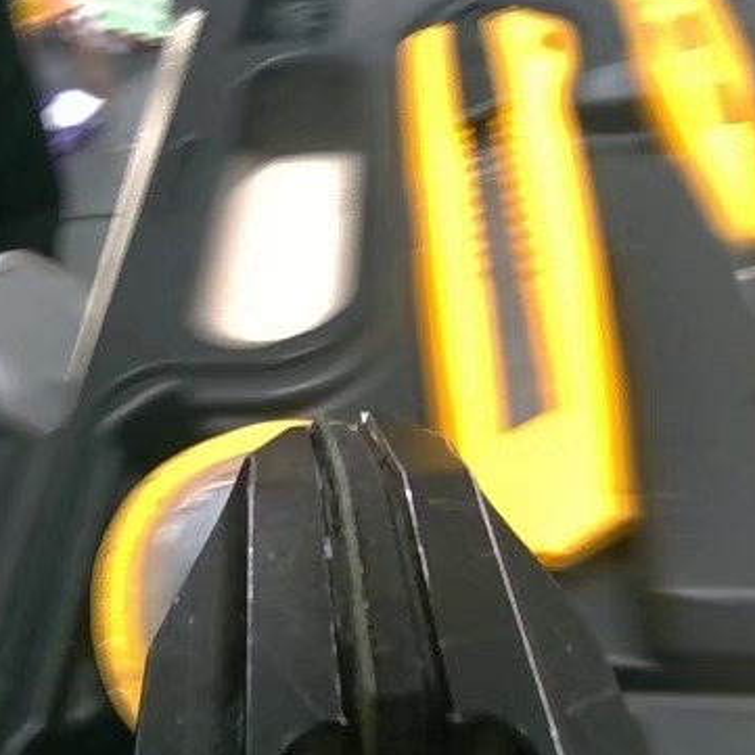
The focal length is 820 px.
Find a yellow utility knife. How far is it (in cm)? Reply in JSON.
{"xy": [525, 375], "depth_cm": 12.8}
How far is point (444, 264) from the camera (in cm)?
14.5
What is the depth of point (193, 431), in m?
0.13
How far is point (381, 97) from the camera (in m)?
0.19
